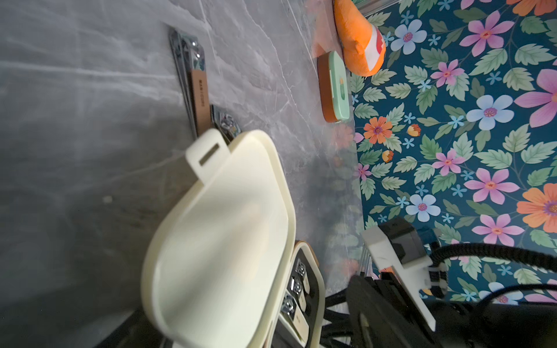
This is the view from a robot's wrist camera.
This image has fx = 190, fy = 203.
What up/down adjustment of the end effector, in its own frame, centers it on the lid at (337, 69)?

The TCP, moving up or down in the gripper frame to center on the lid at (337, 69), needs to go 3.5 inches up.

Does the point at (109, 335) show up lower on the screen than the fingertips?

Yes.

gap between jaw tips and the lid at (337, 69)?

The fingertips are 13.7 inches from the lid at (337, 69).

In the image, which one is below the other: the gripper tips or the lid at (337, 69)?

The gripper tips appear below the lid at (337, 69) in the image.

